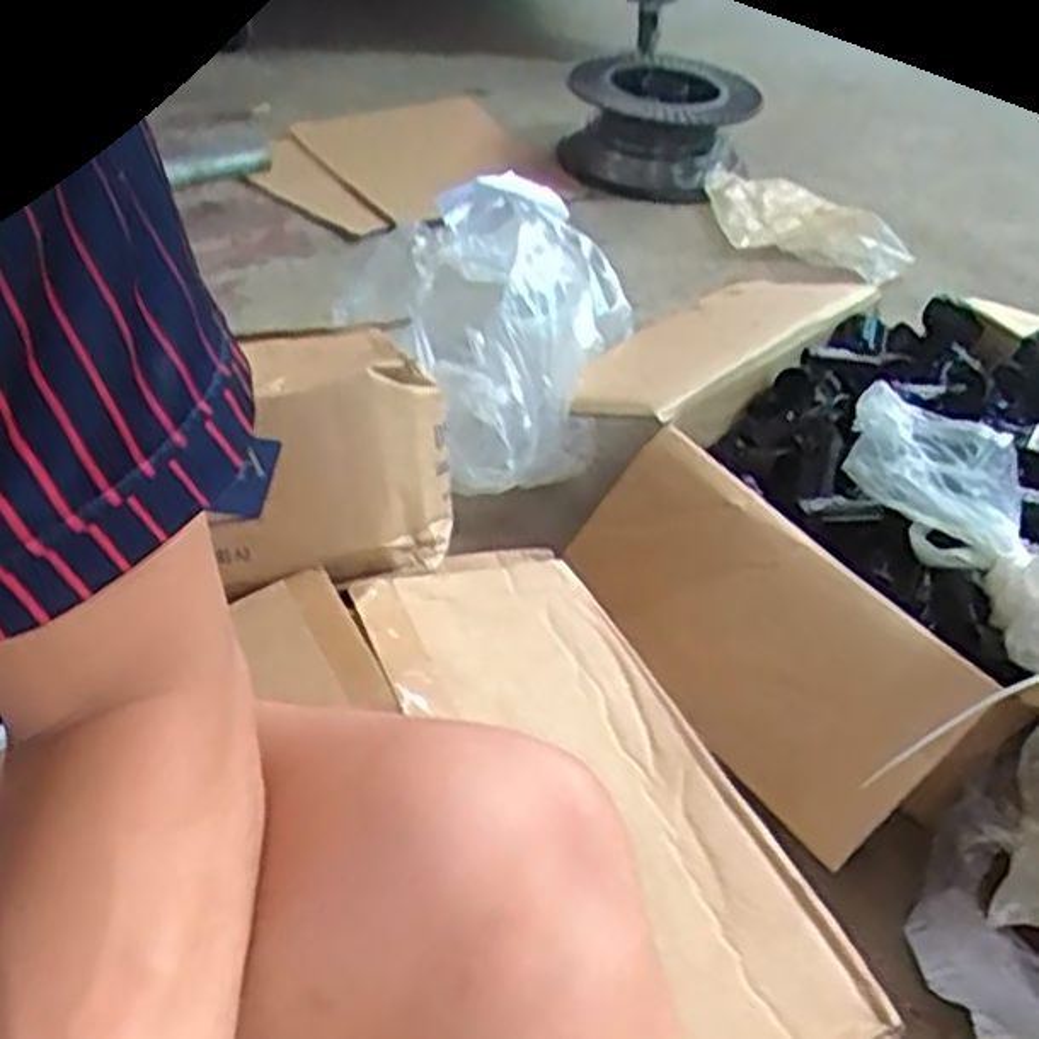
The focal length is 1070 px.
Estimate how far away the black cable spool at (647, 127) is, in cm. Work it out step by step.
Opposite edges: (574, 94), (761, 94)
Actual span ≈ 25.6 cm
Span in the image = 761 - 574 = 187 px
Depth = focal length * actual span / span in the image = 1070 * 25.6 / 187 = 146.5 cm
